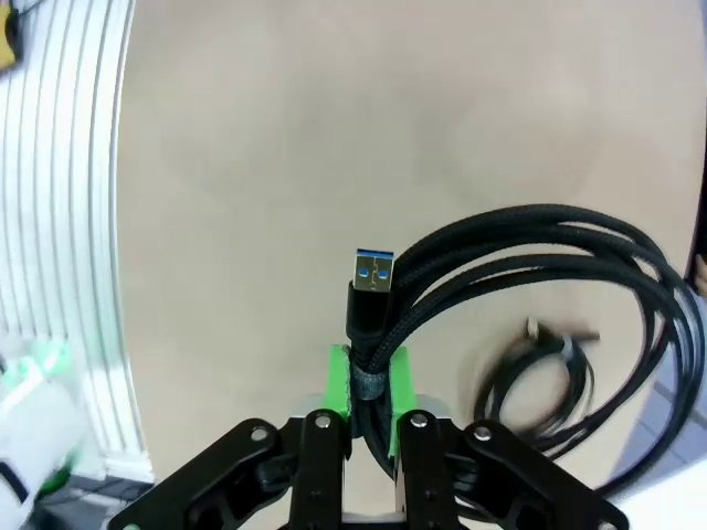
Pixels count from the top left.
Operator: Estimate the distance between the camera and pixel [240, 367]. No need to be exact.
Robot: Close to 32 cm.
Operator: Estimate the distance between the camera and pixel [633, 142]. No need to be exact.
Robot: Close to 31 cm.
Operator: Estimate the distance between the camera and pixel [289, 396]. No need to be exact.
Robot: Close to 33 cm.
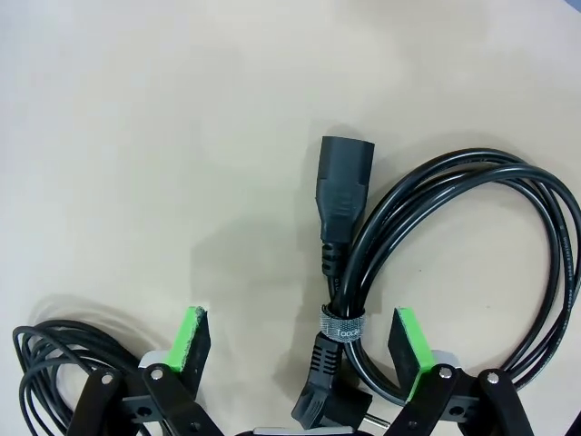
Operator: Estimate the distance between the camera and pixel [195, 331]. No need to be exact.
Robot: Close to 13 cm.
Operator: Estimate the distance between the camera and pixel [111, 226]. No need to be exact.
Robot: Close to 15 cm.
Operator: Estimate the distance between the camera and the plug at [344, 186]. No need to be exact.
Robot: Close to 13 cm.
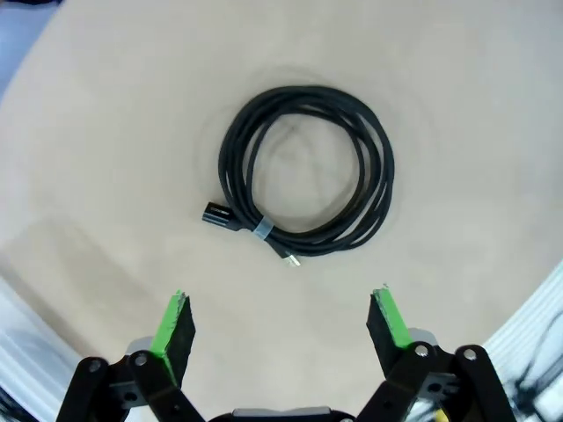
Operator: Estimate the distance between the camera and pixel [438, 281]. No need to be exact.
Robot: Close to 29 cm.
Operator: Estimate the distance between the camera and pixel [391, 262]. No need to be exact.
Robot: Close to 28 cm.
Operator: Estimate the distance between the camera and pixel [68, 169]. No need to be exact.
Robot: Close to 25 cm.
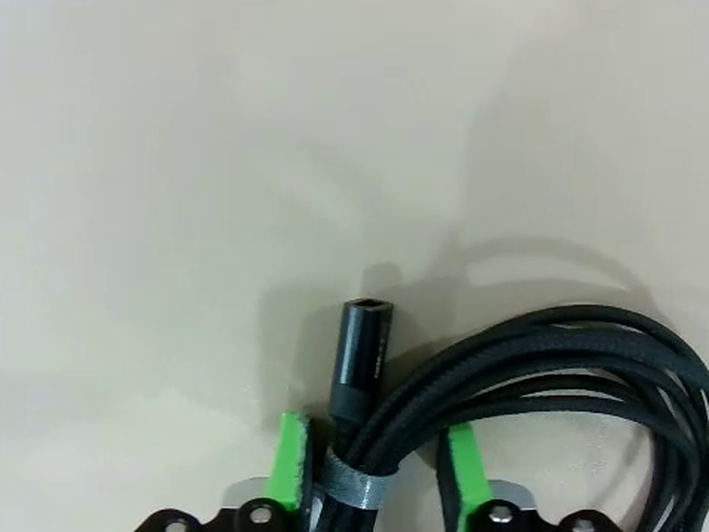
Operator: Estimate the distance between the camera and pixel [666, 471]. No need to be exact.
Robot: Close to 15 cm.
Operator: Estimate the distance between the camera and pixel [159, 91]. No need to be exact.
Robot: Close to 13 cm.
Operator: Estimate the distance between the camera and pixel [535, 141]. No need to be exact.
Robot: Close to 13 cm.
